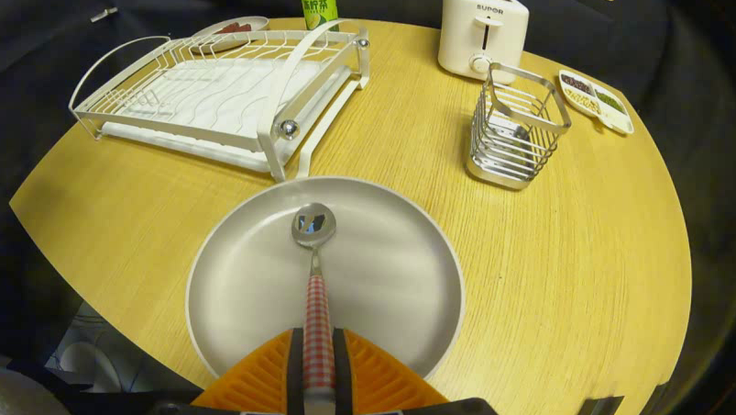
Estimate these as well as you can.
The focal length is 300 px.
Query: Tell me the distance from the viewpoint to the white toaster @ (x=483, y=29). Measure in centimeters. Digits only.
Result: 31.3
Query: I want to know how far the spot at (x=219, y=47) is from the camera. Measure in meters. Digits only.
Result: 0.467
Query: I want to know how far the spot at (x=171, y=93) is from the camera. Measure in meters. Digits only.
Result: 0.381
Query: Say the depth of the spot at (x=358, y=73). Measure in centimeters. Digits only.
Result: 37.8
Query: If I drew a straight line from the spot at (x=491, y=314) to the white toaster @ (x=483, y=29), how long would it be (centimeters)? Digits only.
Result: 38.3
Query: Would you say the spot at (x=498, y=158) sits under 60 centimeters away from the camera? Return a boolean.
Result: true
